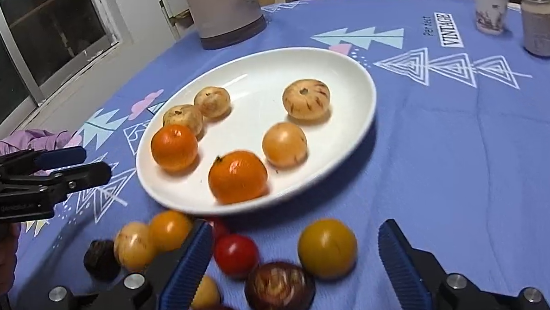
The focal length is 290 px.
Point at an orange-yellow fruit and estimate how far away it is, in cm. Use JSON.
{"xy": [238, 176], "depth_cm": 20.0}
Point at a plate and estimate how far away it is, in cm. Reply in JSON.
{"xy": [256, 80], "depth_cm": 36.8}
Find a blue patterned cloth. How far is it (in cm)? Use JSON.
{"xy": [496, 153], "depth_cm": 20.6}
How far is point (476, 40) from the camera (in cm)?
36.2
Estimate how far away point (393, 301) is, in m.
0.149
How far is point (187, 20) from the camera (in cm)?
155.9
